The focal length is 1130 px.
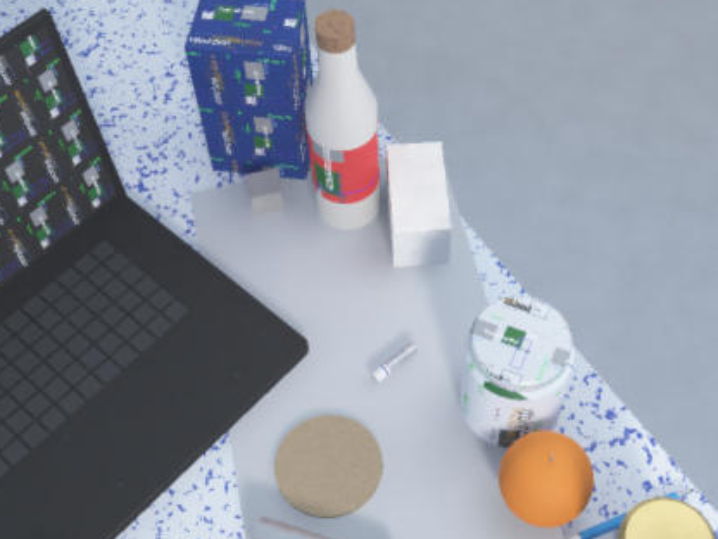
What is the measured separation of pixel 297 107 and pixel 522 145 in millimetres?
979

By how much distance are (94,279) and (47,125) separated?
14.4 cm

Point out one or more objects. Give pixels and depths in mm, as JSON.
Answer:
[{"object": "box", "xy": [418, 204], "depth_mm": 977}, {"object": "jar", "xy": [515, 368], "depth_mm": 826}]

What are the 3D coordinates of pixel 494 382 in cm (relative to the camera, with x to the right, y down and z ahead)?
(10.0, 8.3, 83.1)

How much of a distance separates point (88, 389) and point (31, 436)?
0.057 m

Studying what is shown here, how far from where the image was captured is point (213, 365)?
951 millimetres

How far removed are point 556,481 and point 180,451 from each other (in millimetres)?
298

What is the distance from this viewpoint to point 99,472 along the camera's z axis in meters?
0.903

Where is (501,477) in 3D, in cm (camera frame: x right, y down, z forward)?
(10.8, 15.7, 85.5)

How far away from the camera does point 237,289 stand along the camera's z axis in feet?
3.248

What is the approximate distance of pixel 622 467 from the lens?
0.901m

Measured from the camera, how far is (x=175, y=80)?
1141mm

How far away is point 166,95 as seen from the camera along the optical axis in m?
1.131

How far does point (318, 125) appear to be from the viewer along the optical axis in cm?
92.1

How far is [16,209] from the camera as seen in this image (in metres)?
0.957
